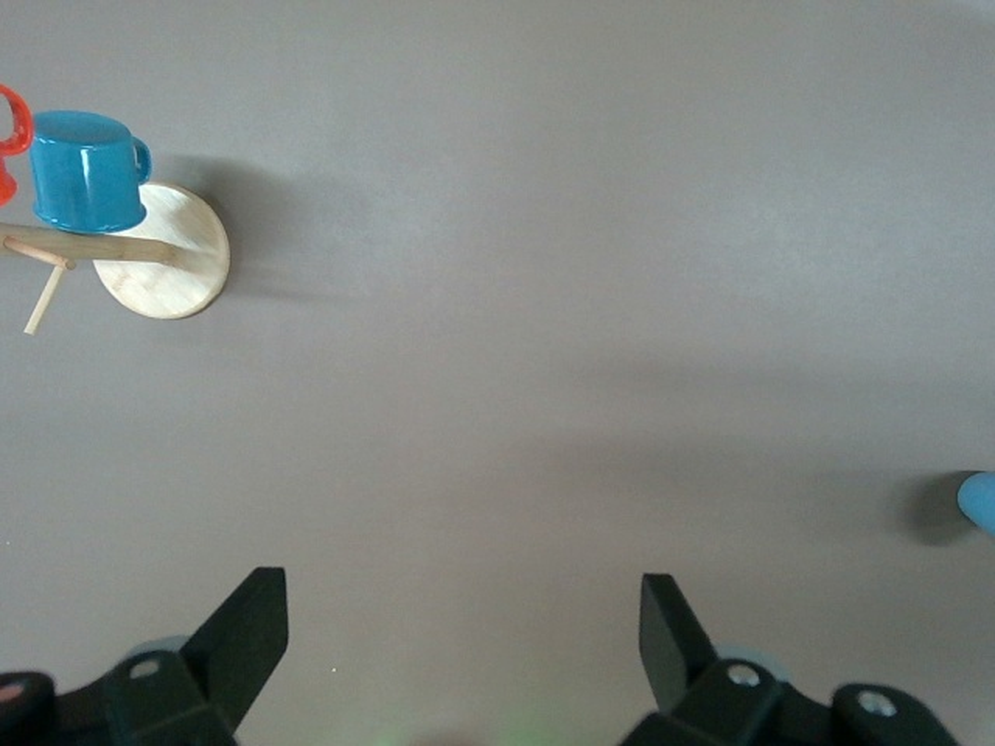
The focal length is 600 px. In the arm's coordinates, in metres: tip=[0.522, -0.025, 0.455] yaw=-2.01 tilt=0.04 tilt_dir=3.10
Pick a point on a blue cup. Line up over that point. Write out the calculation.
Blue cup: pixel (90, 163)
Going straight down, the gripper lands at: (486, 385)
Offset right in the image ≈ -0.279 m
Offset up in the image ≈ 0.191 m
Image right, in the arm's axes = (cos(yaw), sin(yaw)) = (cos(-2.01), sin(-2.01)) = (-0.425, -0.905)
Image up, in the arm's axes = (-sin(yaw), cos(yaw)) = (0.905, -0.425)
Move = offset right × image right + offset up × image up = -0.279 × (-0.425, -0.905) + 0.191 × (0.905, -0.425) = (0.291, 0.171) m
Goal = tip + move = (0.522, -0.025) + (0.291, 0.171) = (0.813, 0.146) m
Length of the move = √(0.291² + 0.171²) = 0.338 m
Already lined up (within 0.02 m)? 0.338 ≥ 0.02, so no
